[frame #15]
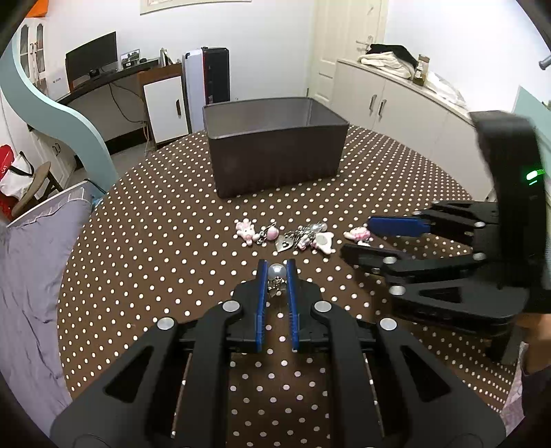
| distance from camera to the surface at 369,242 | 0.18 m. |
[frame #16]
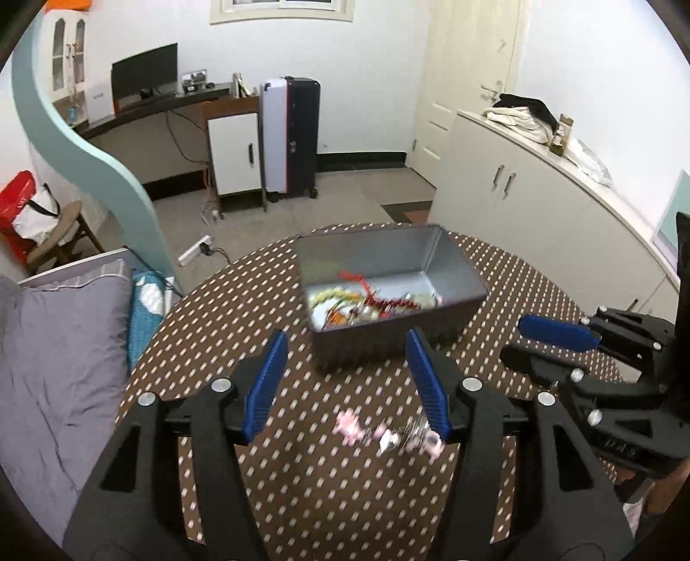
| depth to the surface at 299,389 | 0.19 m. |
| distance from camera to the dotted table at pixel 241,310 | 0.23 m. |
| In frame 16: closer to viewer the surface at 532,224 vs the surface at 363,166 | The surface at 532,224. |
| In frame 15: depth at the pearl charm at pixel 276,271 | 0.12 m. |
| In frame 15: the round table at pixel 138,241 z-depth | 0.16 m. |
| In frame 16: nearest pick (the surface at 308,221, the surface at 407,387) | The surface at 407,387. |
